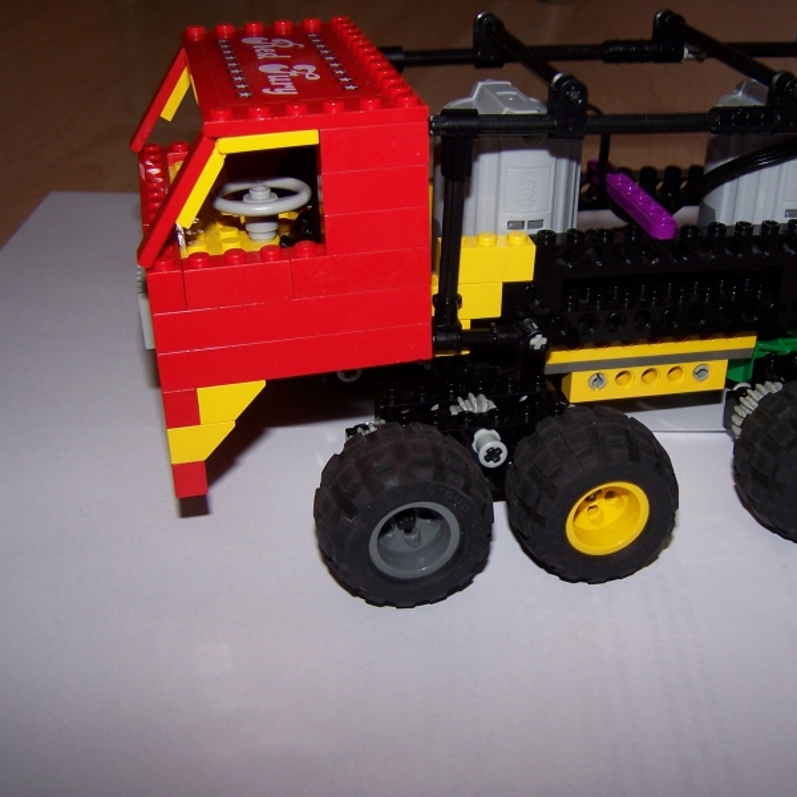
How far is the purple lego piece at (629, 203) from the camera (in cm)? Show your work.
Endpoints: (591, 159), (673, 238)
Real size ≈ 3.2 cm
Size in pixels = √((673 - 591)² + (238 - 159)²) = 114 px
Focal length ≈ 1170 px
Depth = focal length · real size / size in pixels = 1170 · 3.2 / 114 = 32.8 cm
